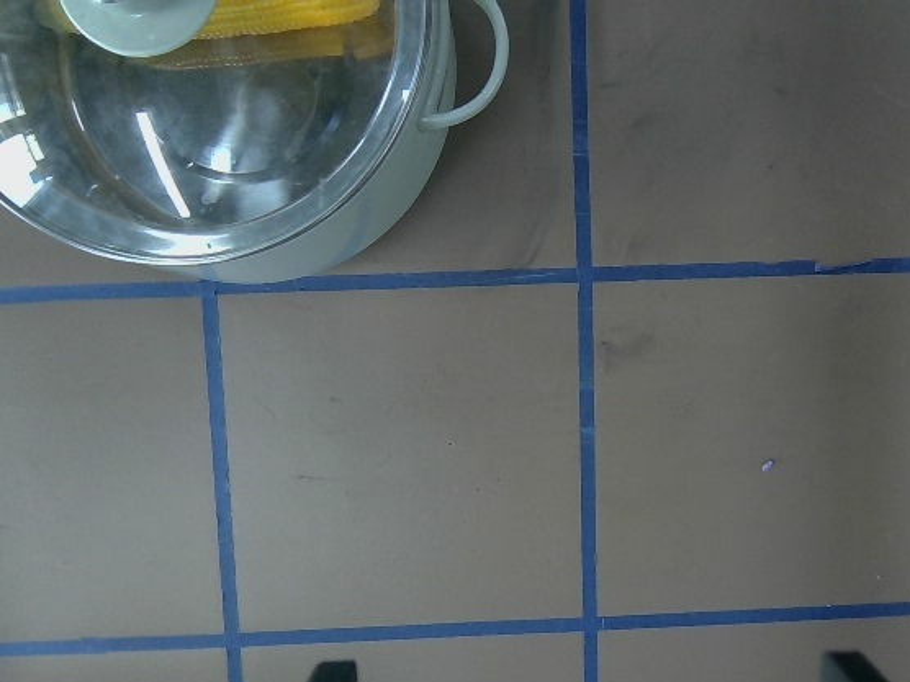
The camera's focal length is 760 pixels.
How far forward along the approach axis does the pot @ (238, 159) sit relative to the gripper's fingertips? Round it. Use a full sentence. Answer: The fingertips would come level with the pot @ (238, 159) after a forward move of 0.29 m.
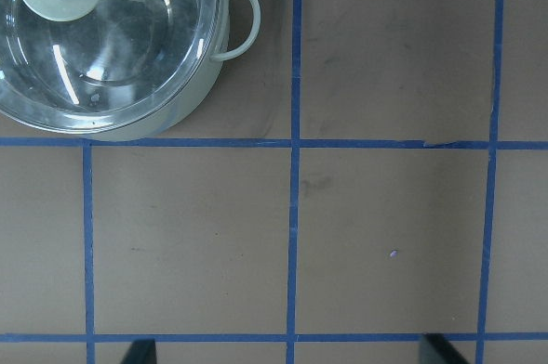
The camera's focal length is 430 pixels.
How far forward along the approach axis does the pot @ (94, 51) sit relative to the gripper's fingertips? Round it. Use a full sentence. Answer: The fingertips would come level with the pot @ (94, 51) after a forward move of 0.26 m.
